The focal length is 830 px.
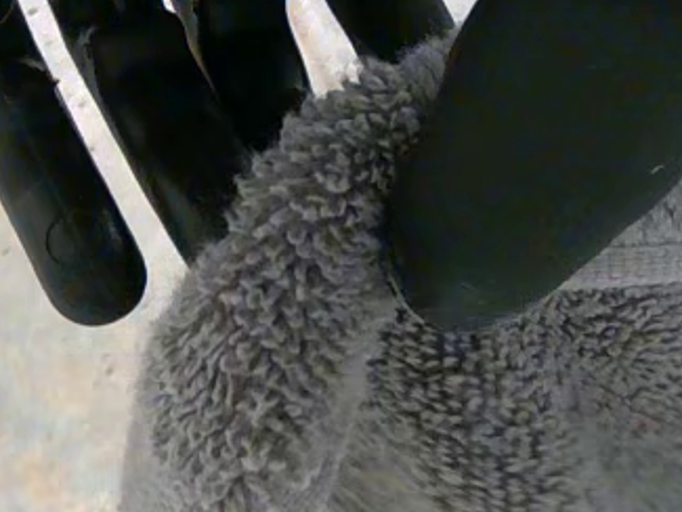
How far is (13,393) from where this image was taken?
0.55m

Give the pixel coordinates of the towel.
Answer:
(601, 479)

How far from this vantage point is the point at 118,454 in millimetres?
543

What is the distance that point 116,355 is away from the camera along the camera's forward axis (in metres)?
0.57

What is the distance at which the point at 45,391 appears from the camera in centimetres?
55.3

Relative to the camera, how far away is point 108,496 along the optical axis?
1.748ft

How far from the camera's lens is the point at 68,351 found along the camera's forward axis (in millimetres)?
565

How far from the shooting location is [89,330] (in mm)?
570

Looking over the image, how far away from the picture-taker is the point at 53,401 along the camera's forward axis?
55.1 cm
